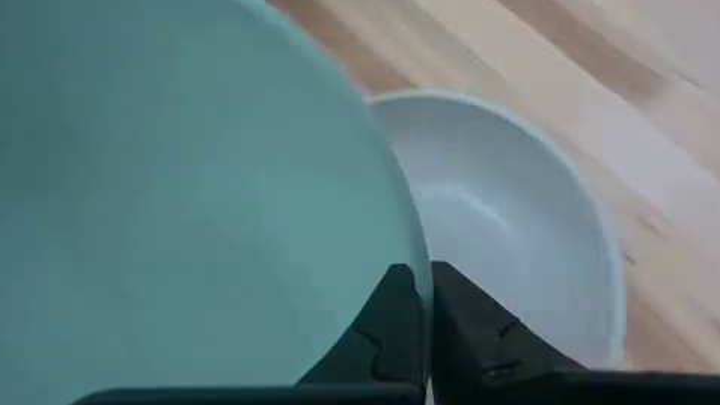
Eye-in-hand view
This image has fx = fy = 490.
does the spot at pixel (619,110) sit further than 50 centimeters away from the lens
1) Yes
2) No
2) No
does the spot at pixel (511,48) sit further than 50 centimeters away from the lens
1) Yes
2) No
2) No
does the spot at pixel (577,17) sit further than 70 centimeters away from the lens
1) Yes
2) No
2) No
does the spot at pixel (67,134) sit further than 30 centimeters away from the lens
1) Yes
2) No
2) No
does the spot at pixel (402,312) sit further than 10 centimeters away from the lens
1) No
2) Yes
1) No
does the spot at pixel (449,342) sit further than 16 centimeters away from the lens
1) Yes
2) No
2) No
